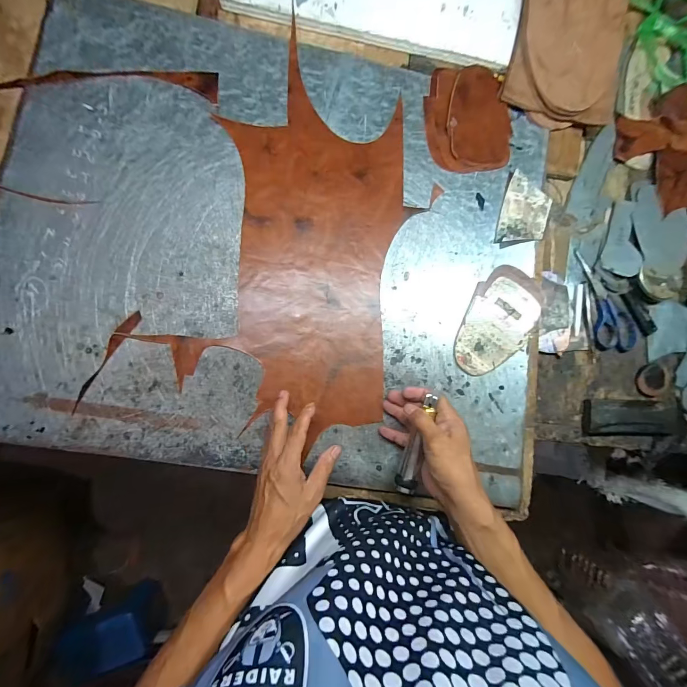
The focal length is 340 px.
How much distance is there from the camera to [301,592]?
26.6cm

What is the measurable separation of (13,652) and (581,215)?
5.636ft

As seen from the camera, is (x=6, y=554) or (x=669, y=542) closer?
(x=6, y=554)

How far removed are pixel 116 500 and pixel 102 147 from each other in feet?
4.451

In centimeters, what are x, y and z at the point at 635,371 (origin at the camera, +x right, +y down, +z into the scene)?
(47.7, 4.6, 55.2)

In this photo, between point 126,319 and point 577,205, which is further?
point 577,205

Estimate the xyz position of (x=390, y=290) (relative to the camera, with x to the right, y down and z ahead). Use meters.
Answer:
(0.069, -0.078, 0.496)

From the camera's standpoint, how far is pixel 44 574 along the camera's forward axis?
102.2 centimetres

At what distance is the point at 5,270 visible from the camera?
43.1 cm

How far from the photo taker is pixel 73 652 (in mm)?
1164

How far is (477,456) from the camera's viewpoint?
477 mm

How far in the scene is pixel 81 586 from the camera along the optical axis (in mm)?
1211

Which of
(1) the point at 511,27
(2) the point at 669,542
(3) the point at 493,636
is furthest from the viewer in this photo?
(2) the point at 669,542

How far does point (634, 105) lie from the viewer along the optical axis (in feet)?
1.903

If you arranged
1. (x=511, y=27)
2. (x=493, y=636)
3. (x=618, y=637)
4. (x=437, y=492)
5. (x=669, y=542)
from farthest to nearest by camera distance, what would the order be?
(x=669, y=542)
(x=618, y=637)
(x=511, y=27)
(x=437, y=492)
(x=493, y=636)

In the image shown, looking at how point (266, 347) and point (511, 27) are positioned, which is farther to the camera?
point (511, 27)

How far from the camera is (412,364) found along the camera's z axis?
0.488 meters

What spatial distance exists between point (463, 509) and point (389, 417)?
0.489 ft

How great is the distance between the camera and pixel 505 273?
513 millimetres

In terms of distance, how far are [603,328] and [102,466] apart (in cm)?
162.3

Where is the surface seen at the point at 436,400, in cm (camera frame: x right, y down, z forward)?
(11.6, 7.1, 42.3)

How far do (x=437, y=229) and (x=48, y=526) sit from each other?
1363 millimetres

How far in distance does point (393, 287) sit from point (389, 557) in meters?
0.337
